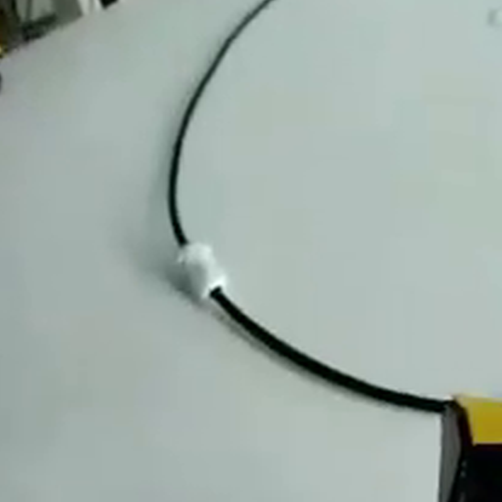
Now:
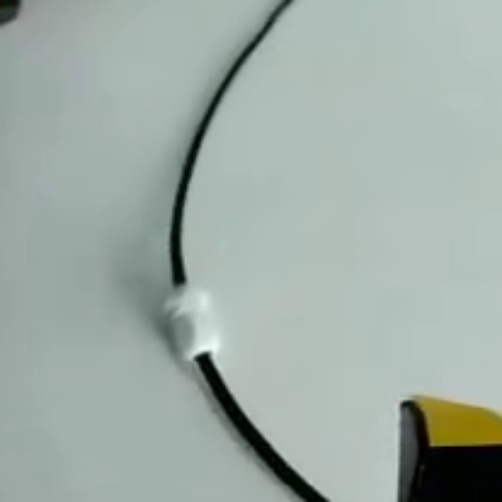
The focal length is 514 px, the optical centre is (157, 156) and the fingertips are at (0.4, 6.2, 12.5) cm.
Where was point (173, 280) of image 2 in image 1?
[177, 241]
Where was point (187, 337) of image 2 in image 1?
[201, 282]
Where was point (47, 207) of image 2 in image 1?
[60, 219]
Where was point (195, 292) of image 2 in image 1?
[197, 246]
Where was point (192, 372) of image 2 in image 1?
[209, 306]
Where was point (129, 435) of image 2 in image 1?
[166, 364]
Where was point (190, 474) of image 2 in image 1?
[223, 380]
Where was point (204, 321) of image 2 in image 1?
[211, 265]
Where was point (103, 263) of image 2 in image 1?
[116, 246]
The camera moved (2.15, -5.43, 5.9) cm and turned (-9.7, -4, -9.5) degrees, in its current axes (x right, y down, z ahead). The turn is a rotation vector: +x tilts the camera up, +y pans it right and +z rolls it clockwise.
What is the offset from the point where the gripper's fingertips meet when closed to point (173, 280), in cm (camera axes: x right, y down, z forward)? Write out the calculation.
Match in image 1: (177, 241)
Lens distortion: small
Corrected for the turn = (177, 241) rotated by (9.7, 4, 9.5) degrees = (205, 159)
Disparity in y = 159 - 280 = -121 px
Pixels from centre = 159 - 156 = 3 px
Depth = (focal length · move down - pixels from centre · move ahead) / disparity = (514 · (-5.43) - 3 · 5.9) / (-121) = (-2791.02 - 17.7) / (-121) = -2808.72 / (-121) = 23.2 cm
Right of the camera = (x - centre x) · depth / focal length = (173 - 157) · 23.2 / 514 = 0.7 cm
Down from the camera = (y - centre y) · depth / focal length = (280 - 156) · 23.2 / 514 = 5.6 cm
From the fingertips = (right, down, depth) - fingertips = (0.7, 5.6, 23.2) - (0.4, 6.2, 12.5) = (0.3, -0.6, 10.7) cm
If I closed now, would that point be between the fingertips? no
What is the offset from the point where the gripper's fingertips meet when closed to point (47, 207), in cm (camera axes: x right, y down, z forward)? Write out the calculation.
Match in image 1: (60, 219)
Lens distortion: small
Corrected for the turn = (60, 219) rotated by (9.7, 4, 9.5) degrees = (95, 118)
Disparity in y = 118 - 207 = -89 px
Pixels from centre = 118 - 156 = -38 px
Depth = (focal length · move down - pixels from centre · move ahead) / disparity = (514 · (-5.43) - (-38) · 5.9) / (-89) = (-2791.02 - (-224.2)) / (-89) = -2566.82 / (-89) = 28.8 cm
Right of the camera = (x - centre x) · depth / focal length = (47 - 157) · 28.8 / 514 = -6.2 cm
Down from the camera = (y - centre y) · depth / focal length = (207 - 156) · 28.8 / 514 = 2.9 cm
From the fingertips = (right, down, depth) - fingertips = (-6.2, 2.9, 28.8) - (0.4, 6.2, 12.5) = (-6.6, -3.3, 16.3) cm
If I closed now, would that point be between the fingertips? no
